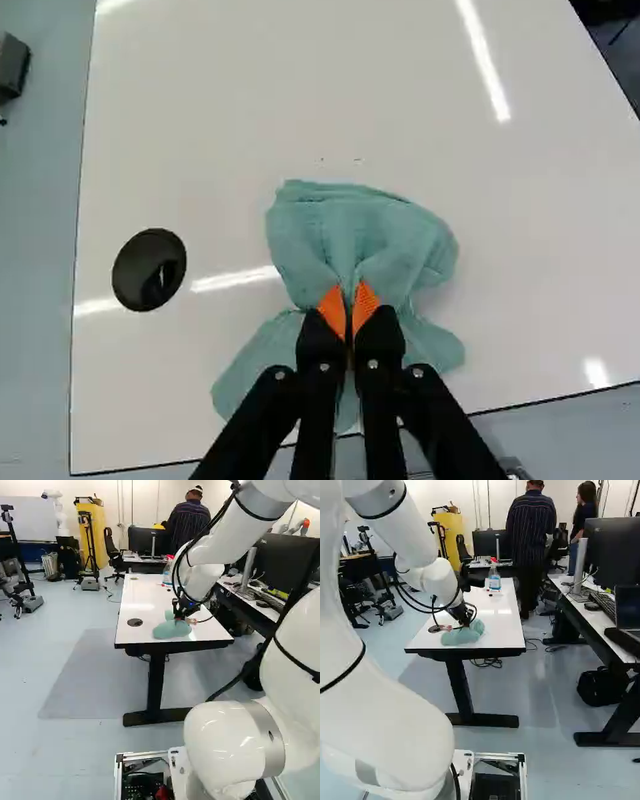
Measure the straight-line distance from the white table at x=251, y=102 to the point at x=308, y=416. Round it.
32 centimetres

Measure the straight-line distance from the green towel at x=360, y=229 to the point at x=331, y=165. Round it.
12 centimetres

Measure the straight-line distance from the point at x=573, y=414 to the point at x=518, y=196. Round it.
97 centimetres

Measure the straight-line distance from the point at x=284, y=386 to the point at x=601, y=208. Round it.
27 centimetres

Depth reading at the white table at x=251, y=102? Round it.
34 centimetres

